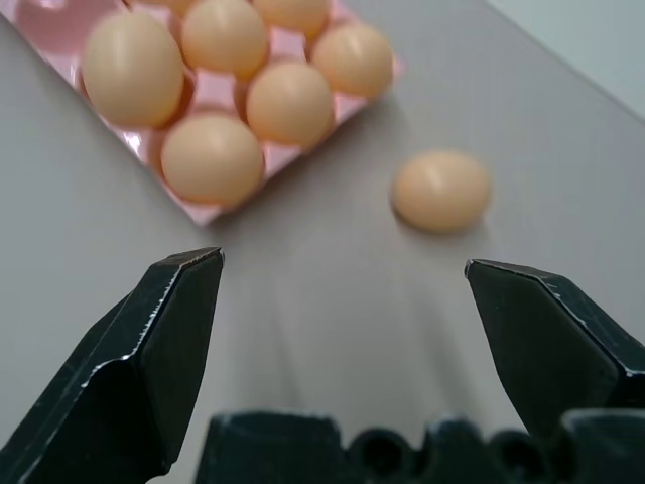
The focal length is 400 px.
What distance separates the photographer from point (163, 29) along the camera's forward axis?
0.170 m

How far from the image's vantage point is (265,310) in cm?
17.6

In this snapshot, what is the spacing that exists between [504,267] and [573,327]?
25 millimetres

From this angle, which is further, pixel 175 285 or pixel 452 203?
pixel 452 203

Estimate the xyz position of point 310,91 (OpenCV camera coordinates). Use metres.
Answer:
(-0.003, -0.065, 0.175)

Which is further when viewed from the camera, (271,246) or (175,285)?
(271,246)

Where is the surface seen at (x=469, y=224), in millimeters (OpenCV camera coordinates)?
(73, -8, 194)

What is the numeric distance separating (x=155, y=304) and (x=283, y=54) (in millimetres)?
163

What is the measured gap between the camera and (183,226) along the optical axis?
18.6cm

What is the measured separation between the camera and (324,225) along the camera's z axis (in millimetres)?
195

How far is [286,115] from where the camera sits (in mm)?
173

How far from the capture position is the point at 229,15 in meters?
0.180

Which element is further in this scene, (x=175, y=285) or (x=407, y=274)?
(x=407, y=274)

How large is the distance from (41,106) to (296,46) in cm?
13.2

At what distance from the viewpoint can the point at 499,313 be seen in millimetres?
88

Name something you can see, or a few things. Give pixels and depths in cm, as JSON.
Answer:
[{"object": "egg", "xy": [442, 191], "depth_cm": 18.1}]

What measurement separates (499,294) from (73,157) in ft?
0.648

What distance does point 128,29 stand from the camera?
6.35 inches
